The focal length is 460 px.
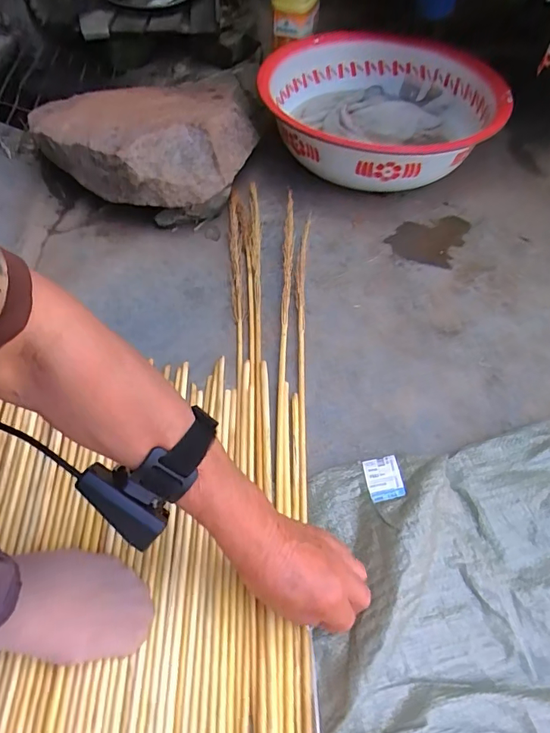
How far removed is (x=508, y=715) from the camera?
359 millimetres

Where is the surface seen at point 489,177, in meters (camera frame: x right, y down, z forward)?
(0.390, -0.345, 0.832)

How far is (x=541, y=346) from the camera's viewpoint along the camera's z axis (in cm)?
59.5

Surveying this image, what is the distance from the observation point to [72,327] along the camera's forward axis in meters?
0.254

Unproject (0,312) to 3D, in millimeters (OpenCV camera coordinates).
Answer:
(-122, -24, 203)

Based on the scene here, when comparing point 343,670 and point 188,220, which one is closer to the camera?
point 343,670

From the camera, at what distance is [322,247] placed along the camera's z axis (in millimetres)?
689

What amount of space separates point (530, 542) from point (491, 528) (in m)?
0.035

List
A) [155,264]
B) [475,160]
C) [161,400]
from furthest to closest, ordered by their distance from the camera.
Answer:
[475,160], [155,264], [161,400]

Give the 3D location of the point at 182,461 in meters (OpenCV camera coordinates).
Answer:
(-0.061, 0.062, 0.300)

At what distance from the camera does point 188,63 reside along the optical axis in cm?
102.6

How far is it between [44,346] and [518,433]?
1.555ft

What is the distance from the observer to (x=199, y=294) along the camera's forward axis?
2.061ft

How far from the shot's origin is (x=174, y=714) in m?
0.359

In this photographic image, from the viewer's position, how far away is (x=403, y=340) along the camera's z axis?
1.933ft

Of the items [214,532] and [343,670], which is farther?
[343,670]

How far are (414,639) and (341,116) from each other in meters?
0.824

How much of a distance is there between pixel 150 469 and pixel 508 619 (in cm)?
33.5

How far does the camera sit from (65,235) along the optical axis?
692 millimetres

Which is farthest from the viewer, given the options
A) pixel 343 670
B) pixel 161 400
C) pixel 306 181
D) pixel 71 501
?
pixel 306 181

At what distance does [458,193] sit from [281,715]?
0.766 meters

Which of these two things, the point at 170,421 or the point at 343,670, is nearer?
the point at 170,421

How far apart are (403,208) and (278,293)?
0.290m
